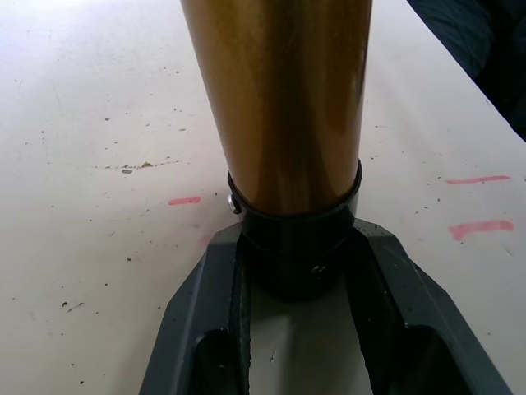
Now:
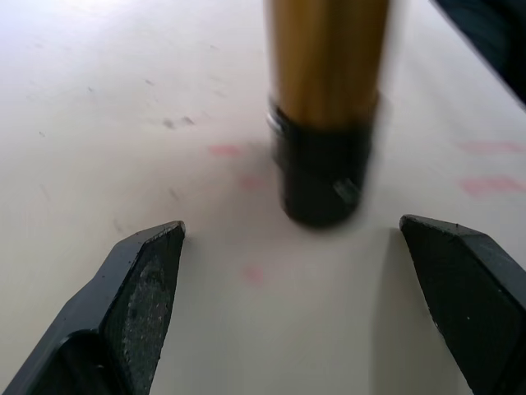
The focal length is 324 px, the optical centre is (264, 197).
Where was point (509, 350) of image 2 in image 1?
on the gripper
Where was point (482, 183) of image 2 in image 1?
[471, 228]
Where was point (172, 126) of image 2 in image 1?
[131, 175]
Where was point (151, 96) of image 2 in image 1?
[109, 137]
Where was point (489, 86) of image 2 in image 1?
[475, 105]
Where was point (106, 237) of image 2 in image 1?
[55, 322]
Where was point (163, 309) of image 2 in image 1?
on the gripper
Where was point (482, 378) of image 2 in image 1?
on the gripper
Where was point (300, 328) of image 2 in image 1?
out of view
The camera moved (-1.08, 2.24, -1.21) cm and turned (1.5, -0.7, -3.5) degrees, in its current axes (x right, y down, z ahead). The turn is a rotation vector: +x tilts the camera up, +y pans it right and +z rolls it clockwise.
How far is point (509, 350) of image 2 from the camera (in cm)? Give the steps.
Same point in image 1: it moves with the camera, so can't triangulate
Depth by eye ≈ 5.9 cm
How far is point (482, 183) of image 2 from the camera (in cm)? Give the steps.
Same point in image 1: (471, 228)
Lens distortion: small
Corrected for the turn = (471, 228) rotated by (-1.5, 0.7, 3.5) degrees = (475, 250)
Parallax in y = 250 − 183 = 67 px
Pixels from centre = 250 − 197 = 53 px
Depth = (focal length × move down − pixels from centre × move ahead) ÷ parallax = (324 × 2.24 − 53 × (-1.21)) ÷ 67 = (725.76 − (-64.13)) ÷ 67 = 789.89 ÷ 67 = 11.8 cm
